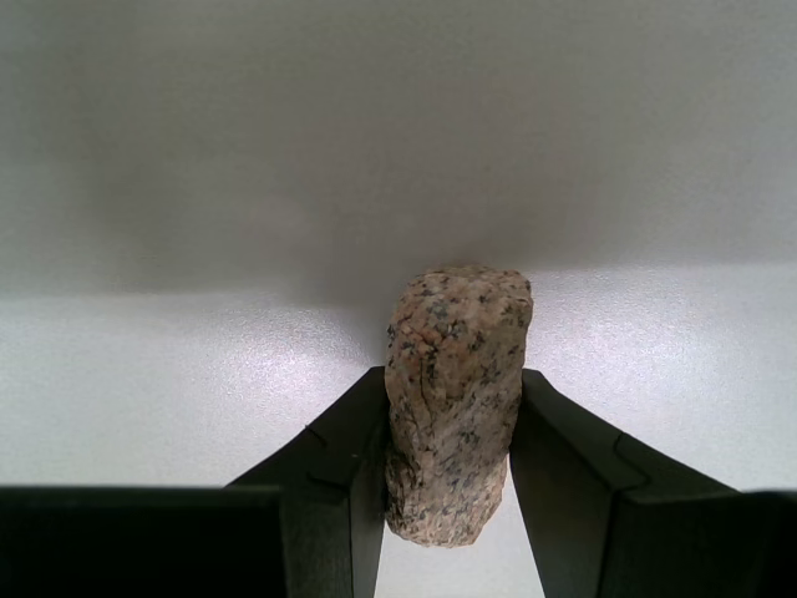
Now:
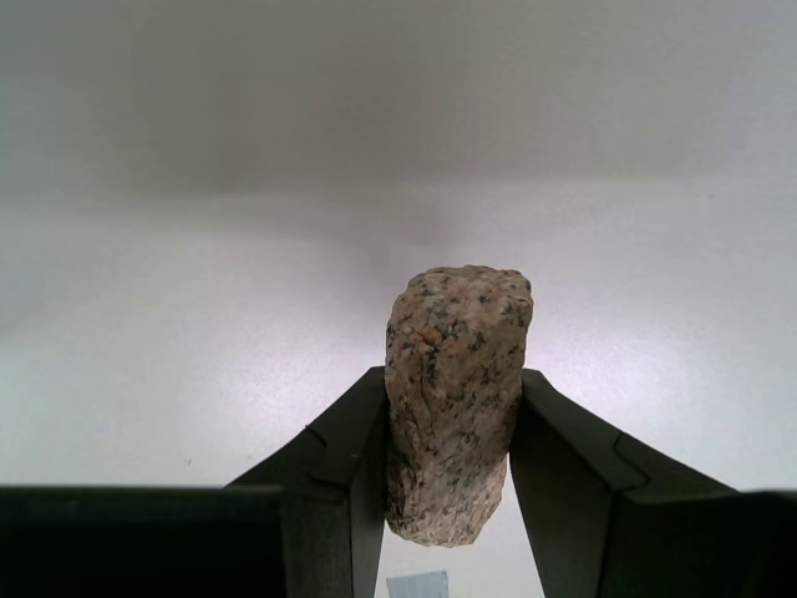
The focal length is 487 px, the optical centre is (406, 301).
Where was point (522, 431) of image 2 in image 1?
on the gripper
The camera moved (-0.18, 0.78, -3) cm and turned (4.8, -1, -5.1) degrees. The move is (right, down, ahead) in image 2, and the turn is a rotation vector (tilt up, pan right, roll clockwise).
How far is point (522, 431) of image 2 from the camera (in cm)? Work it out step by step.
In image 1: it moves with the camera, so can't triangulate
Depth by eye ≈ 8.9 cm
